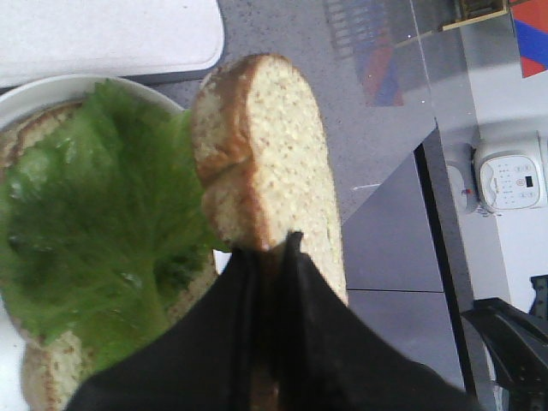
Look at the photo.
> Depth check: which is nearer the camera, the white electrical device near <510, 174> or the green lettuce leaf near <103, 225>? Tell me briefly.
The green lettuce leaf is nearer the lens.
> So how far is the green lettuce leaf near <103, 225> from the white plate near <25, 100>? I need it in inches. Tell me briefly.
It comes to 2.4 inches.
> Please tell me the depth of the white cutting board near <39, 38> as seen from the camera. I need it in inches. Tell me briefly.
Somewhere near 7.9 inches.
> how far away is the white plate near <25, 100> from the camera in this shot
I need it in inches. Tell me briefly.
It's roughly 7.0 inches from the lens.
